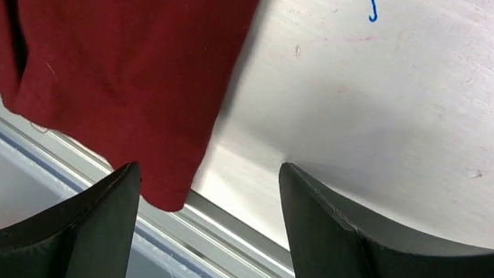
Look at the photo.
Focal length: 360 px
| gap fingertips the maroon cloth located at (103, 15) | 8 cm |
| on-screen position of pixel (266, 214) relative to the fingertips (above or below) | below |
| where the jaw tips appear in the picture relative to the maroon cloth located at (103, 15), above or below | below |
